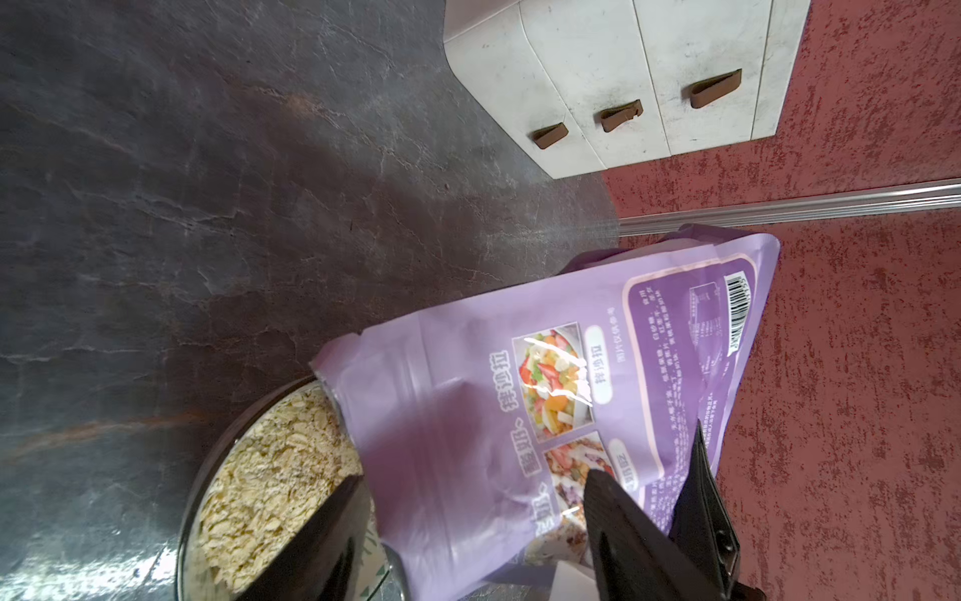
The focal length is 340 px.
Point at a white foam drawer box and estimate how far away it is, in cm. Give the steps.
Pixel: (608, 82)
Edge pixels: (467, 89), (786, 89)
Size in pixels = 786 − 467 = 319 px
Real size ≈ 28.0 cm
Depth = focal length × real size / size in pixels = 340 × 28.0 / 319 = 29.8 cm
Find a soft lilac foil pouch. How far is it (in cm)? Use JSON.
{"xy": [628, 336], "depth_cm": 14.4}
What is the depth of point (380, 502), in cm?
10.8
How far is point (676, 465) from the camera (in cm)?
14.9
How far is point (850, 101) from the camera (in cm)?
49.7
